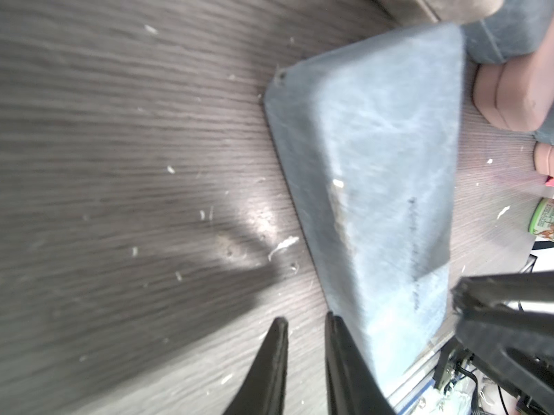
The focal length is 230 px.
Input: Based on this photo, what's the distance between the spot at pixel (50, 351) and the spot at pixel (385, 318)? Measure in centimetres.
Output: Around 11 cm
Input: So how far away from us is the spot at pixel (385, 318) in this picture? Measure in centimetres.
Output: Around 10 cm
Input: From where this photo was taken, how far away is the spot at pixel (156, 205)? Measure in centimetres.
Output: Around 7 cm
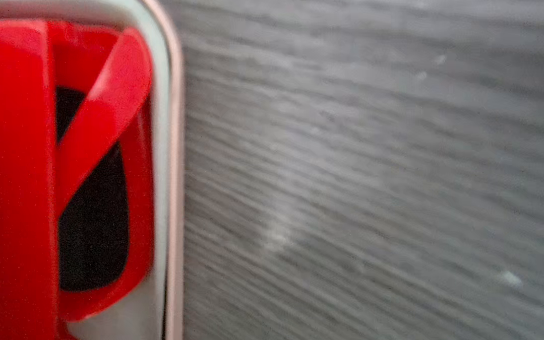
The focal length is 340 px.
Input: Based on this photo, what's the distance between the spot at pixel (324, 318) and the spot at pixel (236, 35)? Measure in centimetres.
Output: Around 5 cm
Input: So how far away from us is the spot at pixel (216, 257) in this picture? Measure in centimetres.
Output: Around 8 cm
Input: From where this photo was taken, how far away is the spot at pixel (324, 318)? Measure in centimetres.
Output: Around 7 cm
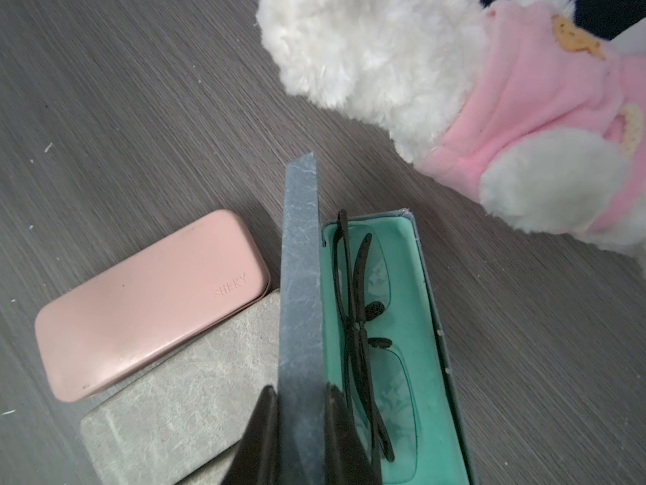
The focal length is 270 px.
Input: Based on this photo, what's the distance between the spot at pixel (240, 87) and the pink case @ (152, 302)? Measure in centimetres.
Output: Around 18 cm
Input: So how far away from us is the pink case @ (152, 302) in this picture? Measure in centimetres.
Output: Around 18 cm
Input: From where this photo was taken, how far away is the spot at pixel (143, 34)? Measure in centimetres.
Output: Around 25 cm
